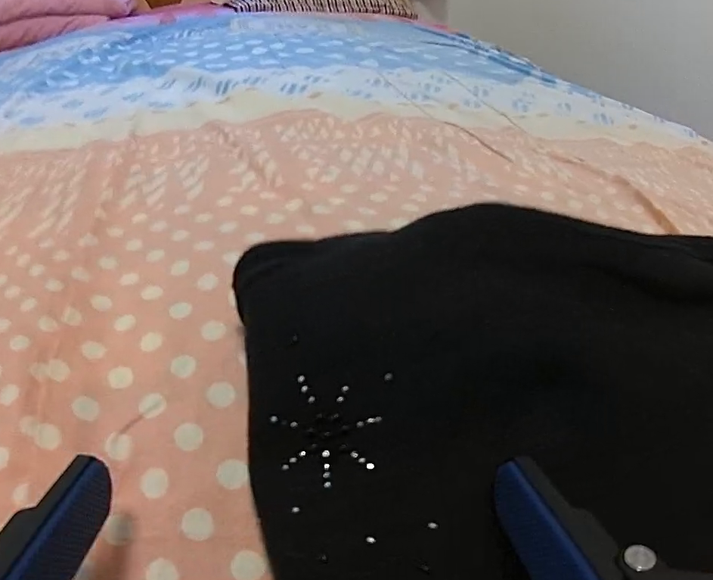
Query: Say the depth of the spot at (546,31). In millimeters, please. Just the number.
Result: 1468
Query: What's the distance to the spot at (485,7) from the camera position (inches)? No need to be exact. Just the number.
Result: 65
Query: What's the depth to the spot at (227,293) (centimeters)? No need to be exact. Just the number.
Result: 17
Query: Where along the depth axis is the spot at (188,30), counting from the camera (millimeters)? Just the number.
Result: 800
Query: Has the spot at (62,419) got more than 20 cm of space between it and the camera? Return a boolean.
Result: False
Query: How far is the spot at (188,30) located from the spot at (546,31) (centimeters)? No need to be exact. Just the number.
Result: 134
